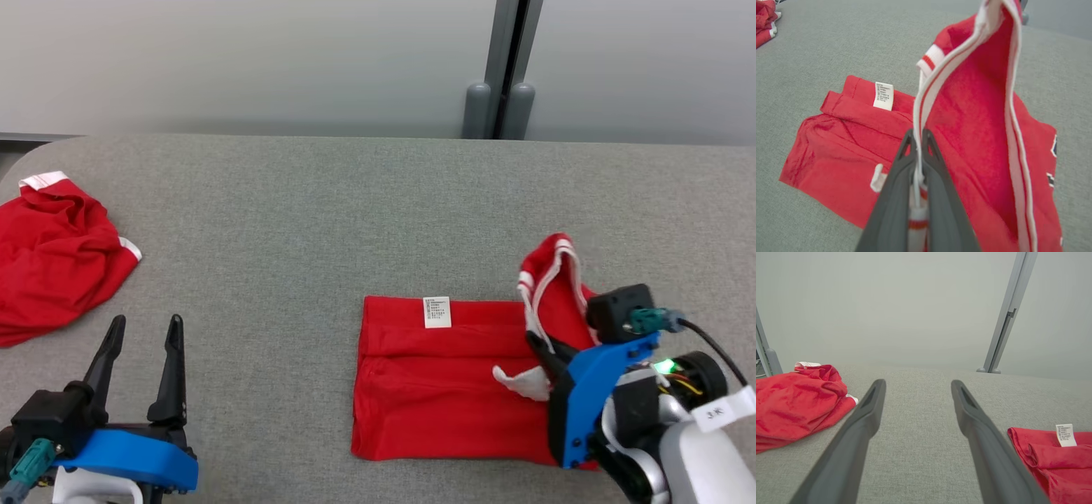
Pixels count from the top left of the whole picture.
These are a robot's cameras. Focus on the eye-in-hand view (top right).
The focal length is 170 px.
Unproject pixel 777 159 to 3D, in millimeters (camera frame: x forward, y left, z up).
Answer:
(212, 190, -43)

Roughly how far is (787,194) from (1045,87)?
351mm

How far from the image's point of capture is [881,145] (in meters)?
0.196

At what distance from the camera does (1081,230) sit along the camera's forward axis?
0.502 ft

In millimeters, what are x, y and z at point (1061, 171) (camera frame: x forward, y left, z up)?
(176, -142, -47)

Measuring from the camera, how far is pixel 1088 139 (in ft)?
0.620

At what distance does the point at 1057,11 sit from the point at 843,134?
2.095 feet

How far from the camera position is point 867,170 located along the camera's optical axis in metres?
0.186

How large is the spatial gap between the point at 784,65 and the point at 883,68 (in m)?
0.184

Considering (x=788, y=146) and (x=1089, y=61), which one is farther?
(x=1089, y=61)

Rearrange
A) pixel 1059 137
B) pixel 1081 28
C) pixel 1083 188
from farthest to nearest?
pixel 1081 28, pixel 1059 137, pixel 1083 188

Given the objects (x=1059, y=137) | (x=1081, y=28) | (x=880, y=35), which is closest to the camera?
(x=1059, y=137)

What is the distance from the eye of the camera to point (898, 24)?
1.052 feet

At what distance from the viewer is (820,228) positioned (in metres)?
0.178

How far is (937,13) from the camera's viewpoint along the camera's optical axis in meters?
0.341

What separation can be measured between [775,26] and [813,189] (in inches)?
15.97

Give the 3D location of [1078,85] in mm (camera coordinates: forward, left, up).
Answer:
(226, -209, 56)

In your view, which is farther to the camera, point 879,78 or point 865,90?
point 879,78

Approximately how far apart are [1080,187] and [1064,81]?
0.465 ft

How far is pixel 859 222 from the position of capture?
0.556 feet

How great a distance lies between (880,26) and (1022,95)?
0.275m

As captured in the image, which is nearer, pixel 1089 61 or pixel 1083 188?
pixel 1083 188

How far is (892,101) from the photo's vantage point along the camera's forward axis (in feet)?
0.670
